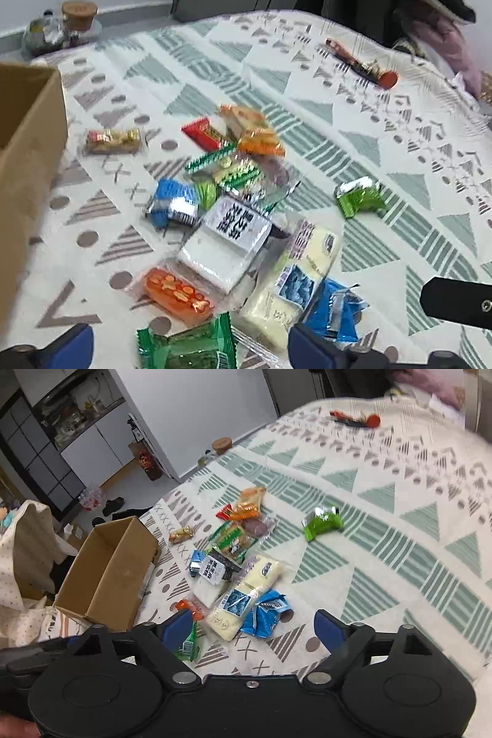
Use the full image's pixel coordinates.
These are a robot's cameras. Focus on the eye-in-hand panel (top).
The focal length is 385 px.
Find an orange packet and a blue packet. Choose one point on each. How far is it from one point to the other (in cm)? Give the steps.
Orange packet: at (178, 296), depth ≈ 25.5 cm
Blue packet: at (333, 311), depth ≈ 25.6 cm
Difference in the image plane ≈ 11.0 cm
Depth difference = 25.6 - 25.5 = 0.1 cm
Distance = sqrt(difference in the image plane^2 + depth difference^2) = sqrt(11.0^2 + 0.1^2) = 11.0 cm
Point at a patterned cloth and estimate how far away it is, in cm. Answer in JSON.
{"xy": [377, 141], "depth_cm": 46.4}
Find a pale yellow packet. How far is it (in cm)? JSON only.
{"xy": [291, 286], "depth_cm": 26.5}
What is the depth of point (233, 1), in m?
1.37
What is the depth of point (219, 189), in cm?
32.1
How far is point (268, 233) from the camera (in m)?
0.28
